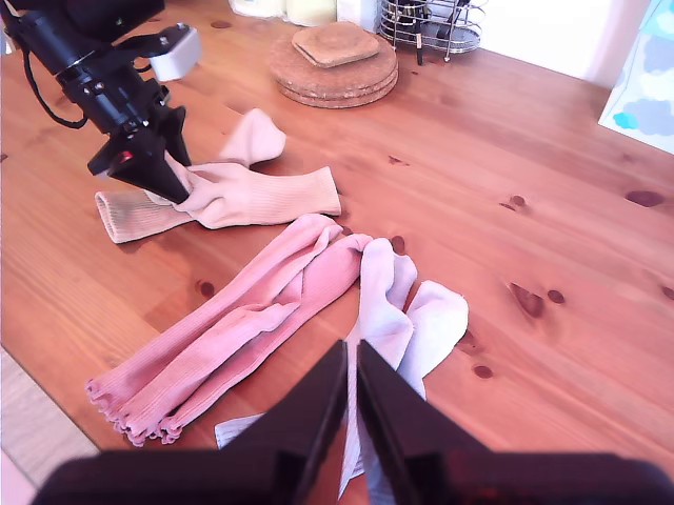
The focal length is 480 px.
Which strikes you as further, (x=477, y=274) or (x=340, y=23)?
(x=340, y=23)

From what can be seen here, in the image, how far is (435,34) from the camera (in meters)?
0.722

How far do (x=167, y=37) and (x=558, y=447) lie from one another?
1.437 feet

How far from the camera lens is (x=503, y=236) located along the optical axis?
0.479 metres

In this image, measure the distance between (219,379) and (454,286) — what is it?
0.218 m

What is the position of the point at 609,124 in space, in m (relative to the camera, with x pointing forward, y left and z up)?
(0.607, -0.336, 0.165)

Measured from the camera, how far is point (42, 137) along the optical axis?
1.911 ft

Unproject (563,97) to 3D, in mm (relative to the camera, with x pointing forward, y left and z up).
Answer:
(662, -304, 218)

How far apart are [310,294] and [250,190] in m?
0.145

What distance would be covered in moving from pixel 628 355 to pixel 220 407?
0.325 metres

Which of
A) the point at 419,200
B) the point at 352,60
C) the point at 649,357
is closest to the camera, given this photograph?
the point at 649,357

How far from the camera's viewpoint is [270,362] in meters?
0.380

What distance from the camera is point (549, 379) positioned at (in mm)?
373

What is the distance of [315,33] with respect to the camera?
0.676m

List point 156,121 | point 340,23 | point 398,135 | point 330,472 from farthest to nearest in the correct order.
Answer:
point 340,23
point 398,135
point 156,121
point 330,472

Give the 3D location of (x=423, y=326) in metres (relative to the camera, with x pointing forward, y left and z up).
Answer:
(0.365, -0.061, -0.055)

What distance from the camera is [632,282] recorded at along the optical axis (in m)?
0.440

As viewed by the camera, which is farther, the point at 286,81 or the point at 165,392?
the point at 286,81

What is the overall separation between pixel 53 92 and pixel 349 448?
63.4cm

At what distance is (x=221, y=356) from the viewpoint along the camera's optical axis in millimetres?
350

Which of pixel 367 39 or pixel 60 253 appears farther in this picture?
pixel 367 39

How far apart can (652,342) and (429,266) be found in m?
0.193

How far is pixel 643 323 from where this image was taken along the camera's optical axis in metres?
0.410
